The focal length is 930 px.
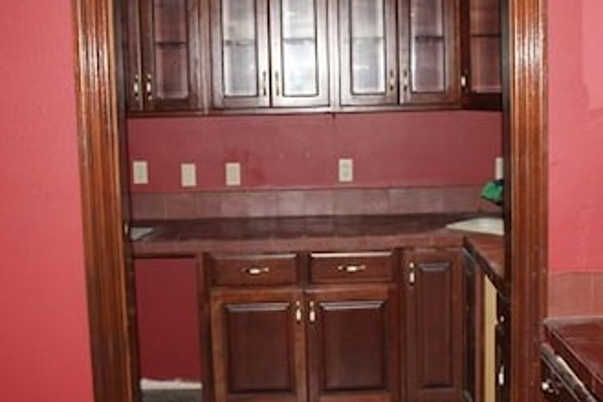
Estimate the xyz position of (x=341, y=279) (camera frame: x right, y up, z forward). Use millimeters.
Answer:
(188, -364, 4293)

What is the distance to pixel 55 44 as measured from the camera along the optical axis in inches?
103

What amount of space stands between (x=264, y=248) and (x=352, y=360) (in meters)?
0.67

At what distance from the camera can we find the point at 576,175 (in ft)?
8.53

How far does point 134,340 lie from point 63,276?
291 millimetres

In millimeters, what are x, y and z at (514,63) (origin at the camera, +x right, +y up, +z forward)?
(588, 380, 2537)

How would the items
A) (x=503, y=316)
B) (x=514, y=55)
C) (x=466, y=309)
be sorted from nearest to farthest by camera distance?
(x=514, y=55) → (x=503, y=316) → (x=466, y=309)

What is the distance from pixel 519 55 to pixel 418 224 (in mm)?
2058

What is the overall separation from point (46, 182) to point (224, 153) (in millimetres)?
2240

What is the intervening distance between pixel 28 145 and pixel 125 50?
1969 millimetres

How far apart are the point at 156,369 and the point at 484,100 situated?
2.23 metres

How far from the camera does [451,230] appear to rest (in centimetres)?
432

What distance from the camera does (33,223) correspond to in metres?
2.69

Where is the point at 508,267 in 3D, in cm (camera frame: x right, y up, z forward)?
(61, -19, 269)

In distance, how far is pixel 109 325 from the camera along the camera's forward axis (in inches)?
106

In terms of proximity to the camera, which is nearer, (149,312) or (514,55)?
(514,55)

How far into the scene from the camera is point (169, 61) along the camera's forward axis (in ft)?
14.9

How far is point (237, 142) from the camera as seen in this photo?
4865 millimetres

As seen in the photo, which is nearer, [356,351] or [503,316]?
[503,316]

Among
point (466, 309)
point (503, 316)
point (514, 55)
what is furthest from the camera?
point (466, 309)

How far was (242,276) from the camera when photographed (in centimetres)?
429

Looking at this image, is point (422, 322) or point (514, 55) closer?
point (514, 55)

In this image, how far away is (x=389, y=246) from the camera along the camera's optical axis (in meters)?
4.26
